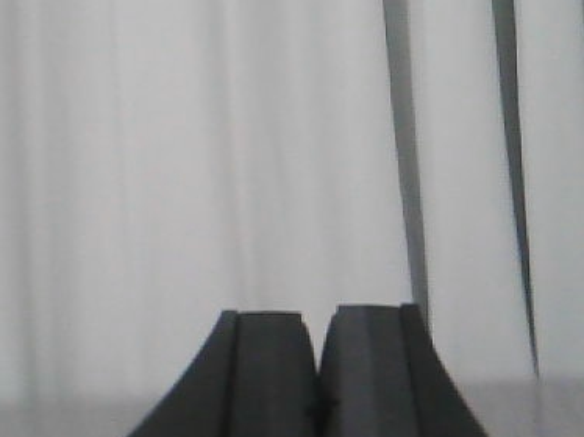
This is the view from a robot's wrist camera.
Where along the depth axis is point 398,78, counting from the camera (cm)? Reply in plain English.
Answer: The range from the camera to point 398,78 is 71.2 cm.
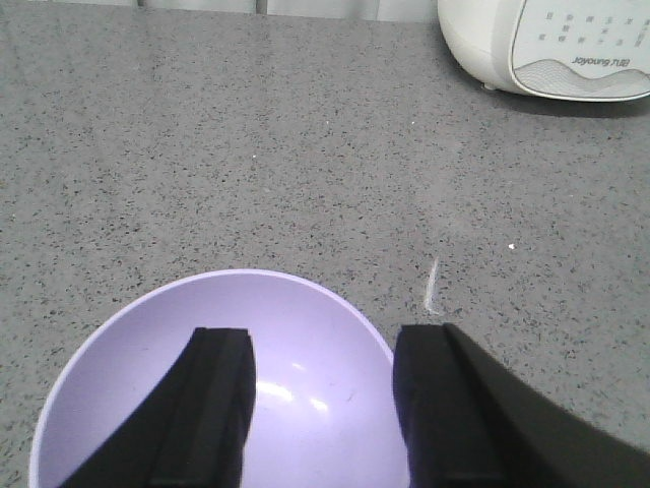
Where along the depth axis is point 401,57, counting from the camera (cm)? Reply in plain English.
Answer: The range from the camera to point 401,57 is 50.5 cm.
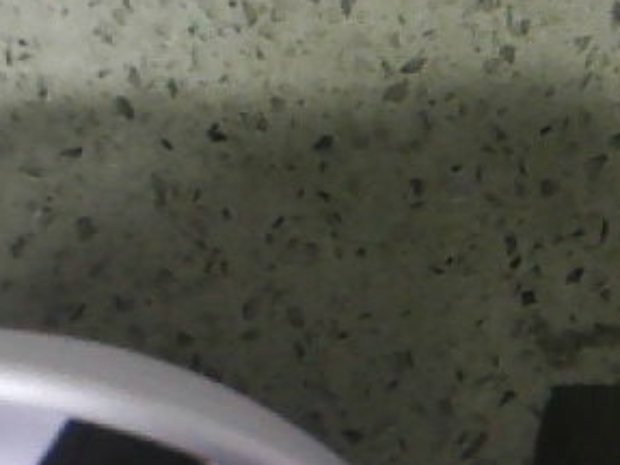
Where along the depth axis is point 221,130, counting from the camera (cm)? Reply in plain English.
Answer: The range from the camera to point 221,130 is 14.0 cm.
